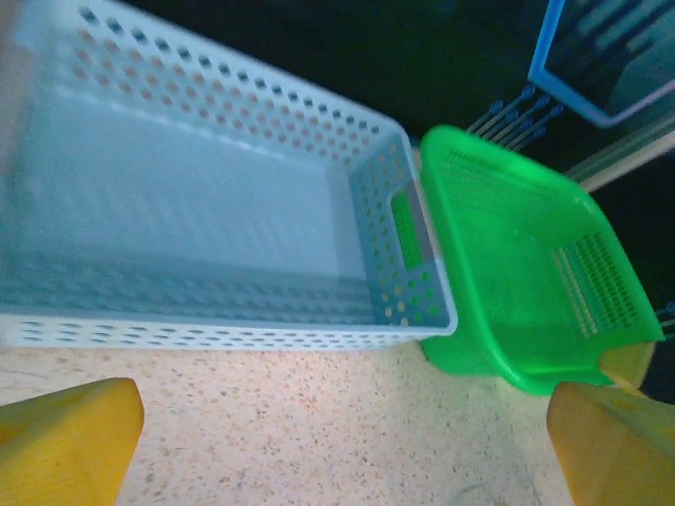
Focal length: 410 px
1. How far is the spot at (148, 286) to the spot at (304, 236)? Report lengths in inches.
Roughly 5.6 inches.
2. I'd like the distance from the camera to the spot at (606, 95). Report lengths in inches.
The camera is 22.4 inches from the spot at (606, 95).
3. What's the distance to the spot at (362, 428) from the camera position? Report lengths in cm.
That's 32.2 centimetres.
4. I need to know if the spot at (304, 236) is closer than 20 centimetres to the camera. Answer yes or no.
No.
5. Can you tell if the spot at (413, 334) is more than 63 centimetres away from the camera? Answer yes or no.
No.
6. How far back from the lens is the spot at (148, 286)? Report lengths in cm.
It's 27.4 centimetres away.
